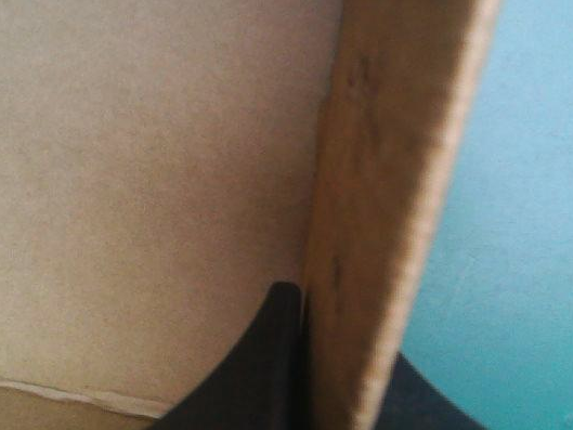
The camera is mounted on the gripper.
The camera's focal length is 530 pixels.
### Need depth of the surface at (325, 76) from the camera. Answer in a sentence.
Its depth is about 15.8 cm.

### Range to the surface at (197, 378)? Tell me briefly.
Maybe 18.8 cm.

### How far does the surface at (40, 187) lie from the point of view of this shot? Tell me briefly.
Maybe 17.2 cm.

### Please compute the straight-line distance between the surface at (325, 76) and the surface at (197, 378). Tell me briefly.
About 11.0 cm, straight-line.

